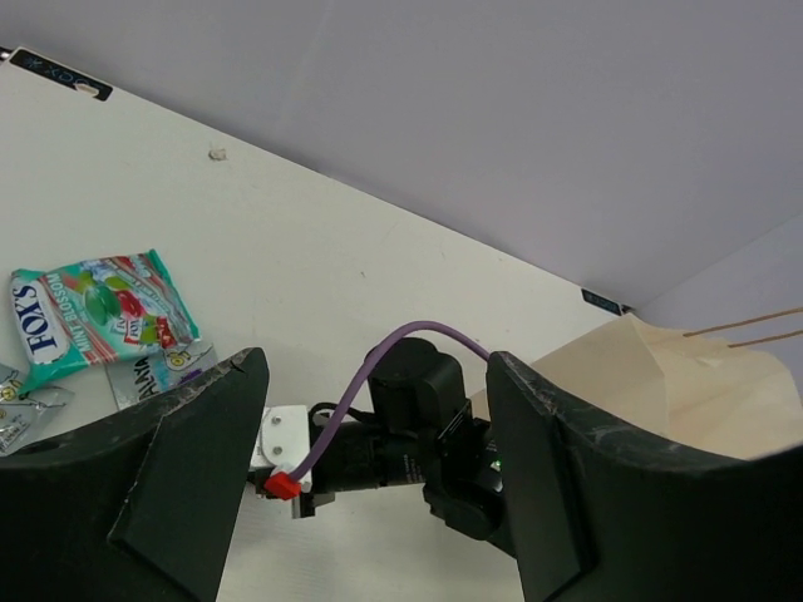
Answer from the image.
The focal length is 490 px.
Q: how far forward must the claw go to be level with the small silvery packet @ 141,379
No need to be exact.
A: 7 inches
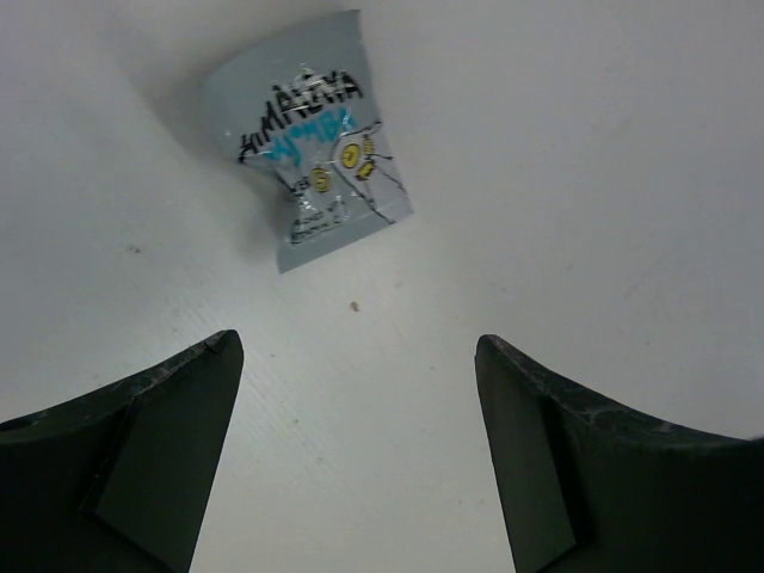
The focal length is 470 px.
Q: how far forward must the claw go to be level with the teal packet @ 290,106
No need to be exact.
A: 5 inches
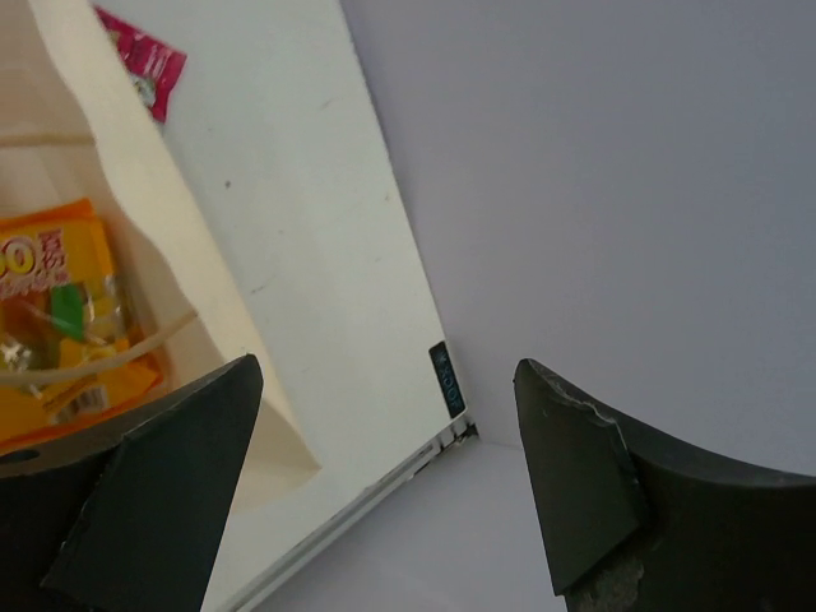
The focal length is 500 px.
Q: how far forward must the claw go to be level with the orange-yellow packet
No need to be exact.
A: 6 inches
